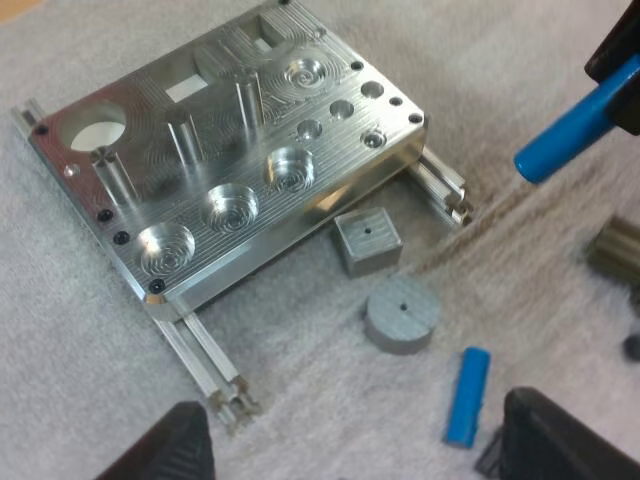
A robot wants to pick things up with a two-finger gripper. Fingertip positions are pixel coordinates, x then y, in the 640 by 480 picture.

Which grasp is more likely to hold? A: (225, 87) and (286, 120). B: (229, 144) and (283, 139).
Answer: A

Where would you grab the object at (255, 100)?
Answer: [[224, 111], [276, 104]]

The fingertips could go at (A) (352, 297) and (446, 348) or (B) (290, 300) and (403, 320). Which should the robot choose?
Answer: A

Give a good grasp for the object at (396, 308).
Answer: [[352, 306], [449, 334]]

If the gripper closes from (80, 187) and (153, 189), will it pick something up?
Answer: Yes

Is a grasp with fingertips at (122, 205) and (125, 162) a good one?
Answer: Yes

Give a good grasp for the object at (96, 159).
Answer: [[90, 196], [145, 172]]

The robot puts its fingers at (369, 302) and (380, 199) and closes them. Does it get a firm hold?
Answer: No

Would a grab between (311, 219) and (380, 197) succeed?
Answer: No

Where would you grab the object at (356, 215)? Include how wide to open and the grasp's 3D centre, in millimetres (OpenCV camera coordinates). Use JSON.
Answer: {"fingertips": [[334, 269], [405, 243]], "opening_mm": 58, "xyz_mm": [28, 4, 455]}

